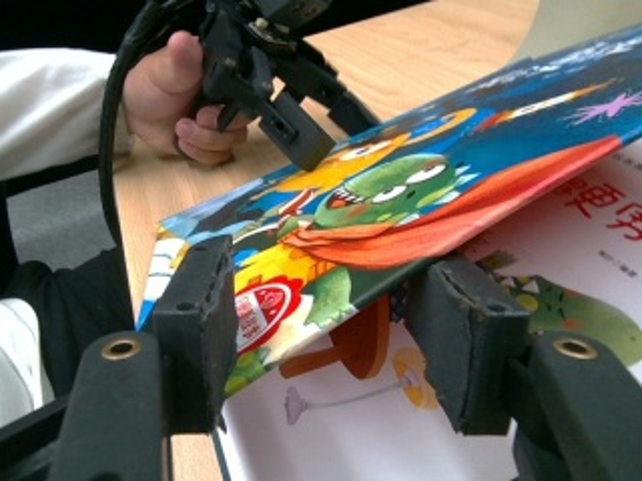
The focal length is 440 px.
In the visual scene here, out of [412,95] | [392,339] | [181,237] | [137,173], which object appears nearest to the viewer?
[392,339]

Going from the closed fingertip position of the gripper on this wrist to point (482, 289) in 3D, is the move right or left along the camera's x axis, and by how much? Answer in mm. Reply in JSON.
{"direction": "right", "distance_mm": 29}

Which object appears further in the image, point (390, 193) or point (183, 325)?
point (390, 193)

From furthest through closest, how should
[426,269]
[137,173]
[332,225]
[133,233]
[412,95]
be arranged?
[412,95], [137,173], [133,233], [332,225], [426,269]

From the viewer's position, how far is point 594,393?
5.9 centimetres

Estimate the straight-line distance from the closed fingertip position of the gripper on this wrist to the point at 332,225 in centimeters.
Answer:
5.1

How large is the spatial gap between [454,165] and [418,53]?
34.9 cm

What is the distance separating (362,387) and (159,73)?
23.3cm

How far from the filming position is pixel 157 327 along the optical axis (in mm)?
68

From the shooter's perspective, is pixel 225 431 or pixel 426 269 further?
pixel 225 431

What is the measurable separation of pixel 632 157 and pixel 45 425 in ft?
1.087

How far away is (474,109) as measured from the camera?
0.218 metres

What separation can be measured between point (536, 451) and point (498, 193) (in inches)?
2.40

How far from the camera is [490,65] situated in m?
0.418

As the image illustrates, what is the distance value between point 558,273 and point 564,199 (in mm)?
61

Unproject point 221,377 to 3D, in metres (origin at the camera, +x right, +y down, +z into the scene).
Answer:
(-0.018, 0.025, 0.079)

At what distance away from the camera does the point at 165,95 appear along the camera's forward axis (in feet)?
0.957

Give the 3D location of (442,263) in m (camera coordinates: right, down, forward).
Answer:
(0.025, 0.005, 0.093)

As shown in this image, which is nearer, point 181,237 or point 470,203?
point 470,203

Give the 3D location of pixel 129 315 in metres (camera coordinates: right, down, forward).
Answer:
(-0.141, 0.055, 0.310)

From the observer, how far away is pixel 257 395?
0.186 m

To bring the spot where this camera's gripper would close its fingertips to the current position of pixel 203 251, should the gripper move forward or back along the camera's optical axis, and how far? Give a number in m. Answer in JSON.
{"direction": "back", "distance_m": 0.018}

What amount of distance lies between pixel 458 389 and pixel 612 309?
0.165 m

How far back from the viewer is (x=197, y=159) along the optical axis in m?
0.324

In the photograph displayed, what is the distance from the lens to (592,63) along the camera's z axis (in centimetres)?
20.4

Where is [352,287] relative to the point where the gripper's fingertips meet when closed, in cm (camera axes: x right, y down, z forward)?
(0.7, 0.4, -1.4)

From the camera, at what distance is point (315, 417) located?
17.8cm
